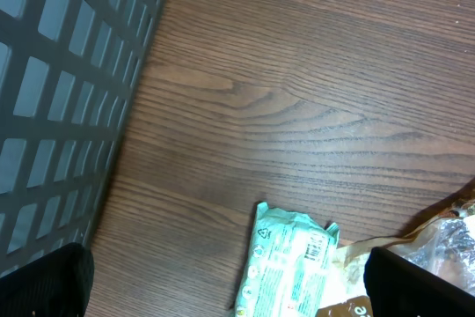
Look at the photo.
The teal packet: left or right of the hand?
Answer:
Right, I think.
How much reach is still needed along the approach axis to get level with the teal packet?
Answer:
12.6 centimetres.
